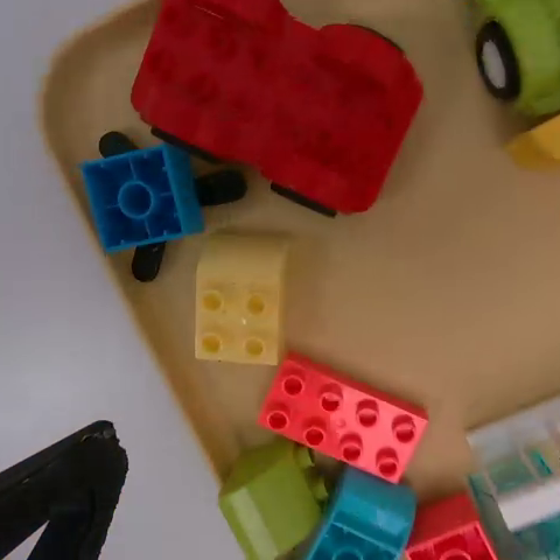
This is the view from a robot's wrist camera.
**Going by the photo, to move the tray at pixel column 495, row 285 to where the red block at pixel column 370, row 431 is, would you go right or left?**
Left

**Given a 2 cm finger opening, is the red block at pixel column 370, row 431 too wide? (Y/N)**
Y

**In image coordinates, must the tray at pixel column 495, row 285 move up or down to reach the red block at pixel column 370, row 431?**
Down

